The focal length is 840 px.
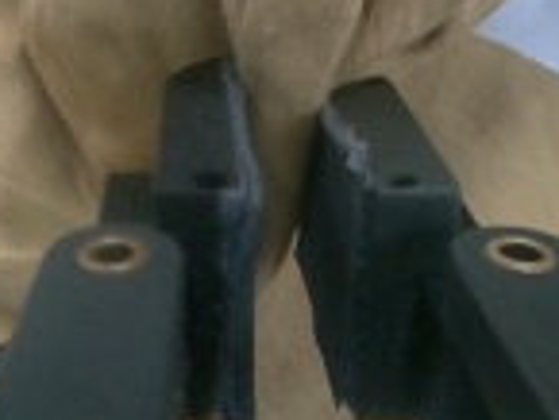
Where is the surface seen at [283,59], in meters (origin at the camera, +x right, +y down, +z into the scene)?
(0.000, -0.018, 0.100)

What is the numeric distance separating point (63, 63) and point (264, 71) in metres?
0.038

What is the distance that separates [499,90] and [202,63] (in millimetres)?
121

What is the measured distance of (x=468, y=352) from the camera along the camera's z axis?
0.071 metres

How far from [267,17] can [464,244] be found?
36mm

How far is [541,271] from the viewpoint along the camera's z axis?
0.247ft

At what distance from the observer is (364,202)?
0.273 ft

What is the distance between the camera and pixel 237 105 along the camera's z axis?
10.0cm

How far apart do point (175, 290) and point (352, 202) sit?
23 mm

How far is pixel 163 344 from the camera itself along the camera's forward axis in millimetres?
65

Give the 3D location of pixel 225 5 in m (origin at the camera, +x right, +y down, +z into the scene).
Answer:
(-0.007, -0.024, 0.098)

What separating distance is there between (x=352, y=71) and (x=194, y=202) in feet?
0.112

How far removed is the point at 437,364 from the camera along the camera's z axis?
0.084 m

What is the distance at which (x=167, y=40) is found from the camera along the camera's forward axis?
109 mm

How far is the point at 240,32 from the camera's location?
99 millimetres

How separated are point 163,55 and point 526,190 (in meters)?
0.115

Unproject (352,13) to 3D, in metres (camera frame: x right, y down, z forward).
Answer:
(0.008, -0.022, 0.096)

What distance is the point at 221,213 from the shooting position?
83 millimetres
